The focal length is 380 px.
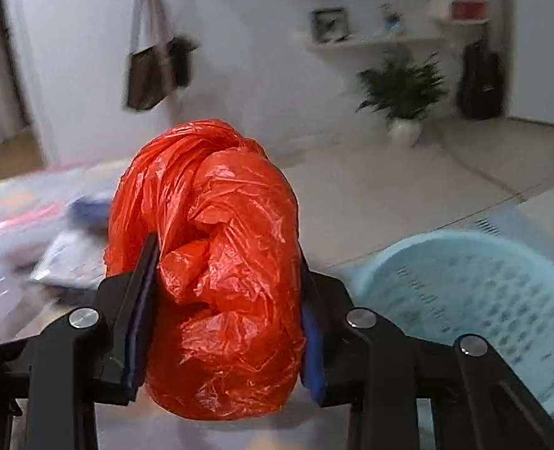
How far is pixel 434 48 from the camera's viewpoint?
2.003m

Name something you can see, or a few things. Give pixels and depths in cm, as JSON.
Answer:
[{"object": "crumpled red plastic bag", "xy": [219, 279], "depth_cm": 9.7}, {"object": "light blue basket", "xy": [481, 304], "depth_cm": 44.8}]

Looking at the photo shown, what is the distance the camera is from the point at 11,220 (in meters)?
0.280

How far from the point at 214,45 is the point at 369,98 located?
0.883 meters

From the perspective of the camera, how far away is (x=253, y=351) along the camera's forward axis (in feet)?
0.299

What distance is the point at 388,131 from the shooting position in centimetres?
201.5

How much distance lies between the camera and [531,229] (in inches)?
31.02

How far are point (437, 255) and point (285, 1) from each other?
63.37 inches

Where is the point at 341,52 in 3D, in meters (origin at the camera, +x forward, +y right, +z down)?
(1.846, 0.356, -0.880)

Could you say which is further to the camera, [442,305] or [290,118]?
[290,118]

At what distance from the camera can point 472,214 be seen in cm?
150.2

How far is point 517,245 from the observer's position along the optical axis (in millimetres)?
395

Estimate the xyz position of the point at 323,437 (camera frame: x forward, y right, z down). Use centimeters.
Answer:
(18.9, 2.9, 11.8)

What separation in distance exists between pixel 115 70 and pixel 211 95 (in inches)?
19.06

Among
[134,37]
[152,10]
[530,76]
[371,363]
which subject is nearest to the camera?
[371,363]

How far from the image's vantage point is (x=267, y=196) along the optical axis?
0.106m

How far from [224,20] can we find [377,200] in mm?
1076

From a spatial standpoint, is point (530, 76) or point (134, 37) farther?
point (530, 76)
